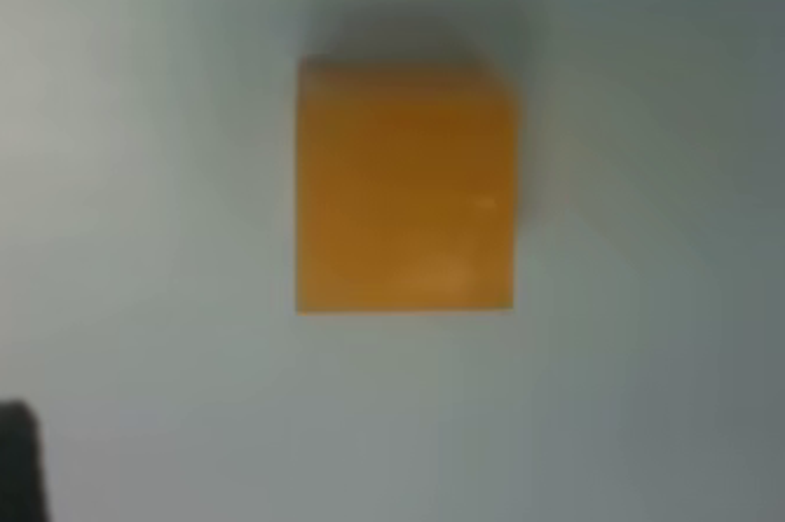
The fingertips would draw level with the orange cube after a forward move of 125 mm.
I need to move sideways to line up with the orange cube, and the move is 6 mm to the left.
